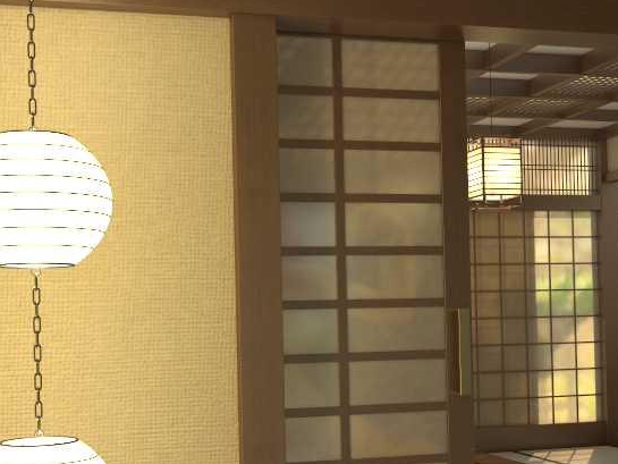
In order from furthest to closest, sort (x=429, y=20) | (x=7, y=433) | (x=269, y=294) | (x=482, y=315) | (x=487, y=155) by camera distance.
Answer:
(x=482, y=315), (x=487, y=155), (x=429, y=20), (x=269, y=294), (x=7, y=433)

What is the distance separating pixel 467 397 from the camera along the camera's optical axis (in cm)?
350

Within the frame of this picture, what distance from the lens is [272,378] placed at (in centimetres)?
313

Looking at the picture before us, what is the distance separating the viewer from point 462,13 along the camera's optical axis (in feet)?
11.2

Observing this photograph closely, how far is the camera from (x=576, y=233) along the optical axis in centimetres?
962

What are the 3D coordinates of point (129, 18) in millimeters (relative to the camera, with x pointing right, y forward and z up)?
(-554, 3153, 656)

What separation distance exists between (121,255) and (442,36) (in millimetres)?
1351

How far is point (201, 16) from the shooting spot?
3.22 m

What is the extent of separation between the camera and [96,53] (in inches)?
123

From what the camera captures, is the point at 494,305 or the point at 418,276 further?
the point at 494,305

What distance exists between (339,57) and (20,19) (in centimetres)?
105

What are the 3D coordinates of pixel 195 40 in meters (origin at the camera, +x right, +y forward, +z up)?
(-0.36, 3.21, 0.60)

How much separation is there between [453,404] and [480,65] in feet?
12.6

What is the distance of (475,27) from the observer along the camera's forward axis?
343 cm

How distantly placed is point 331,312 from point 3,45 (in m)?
1.34

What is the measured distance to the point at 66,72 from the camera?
3081 mm

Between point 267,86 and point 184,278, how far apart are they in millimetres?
658

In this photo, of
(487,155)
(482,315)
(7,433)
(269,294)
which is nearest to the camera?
(7,433)

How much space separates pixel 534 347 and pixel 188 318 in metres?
6.80

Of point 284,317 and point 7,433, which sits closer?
point 7,433

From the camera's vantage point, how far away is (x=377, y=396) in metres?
3.41

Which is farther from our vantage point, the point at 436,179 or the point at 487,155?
the point at 487,155

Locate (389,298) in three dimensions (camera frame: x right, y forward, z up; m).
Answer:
(0.28, 3.45, -0.23)
